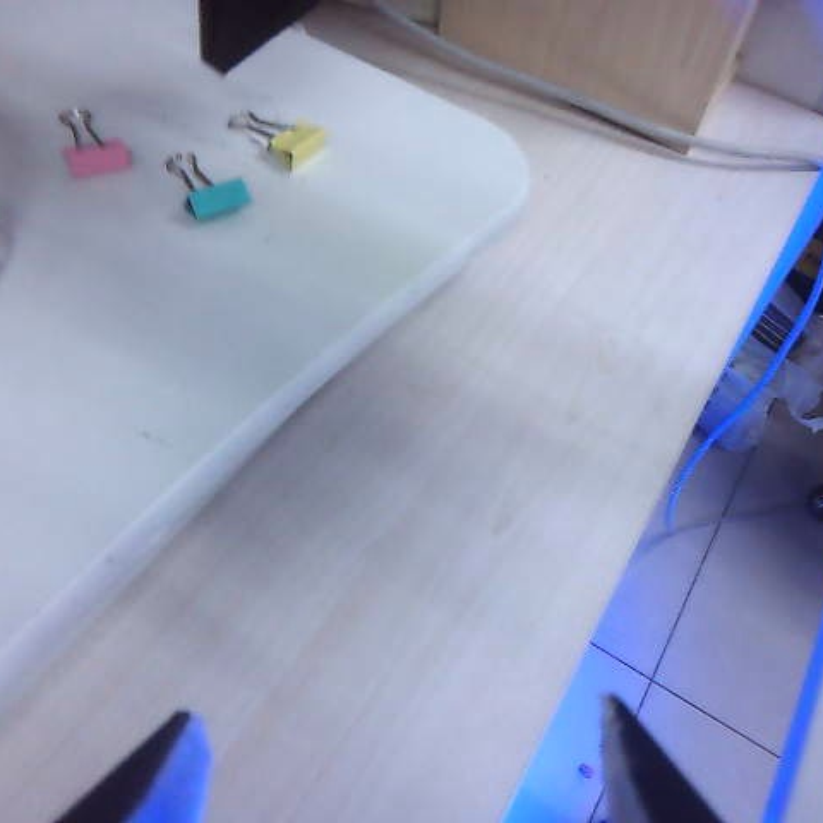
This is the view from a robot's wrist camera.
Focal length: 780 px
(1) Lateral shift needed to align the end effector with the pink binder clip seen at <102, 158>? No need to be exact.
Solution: 6 in left.
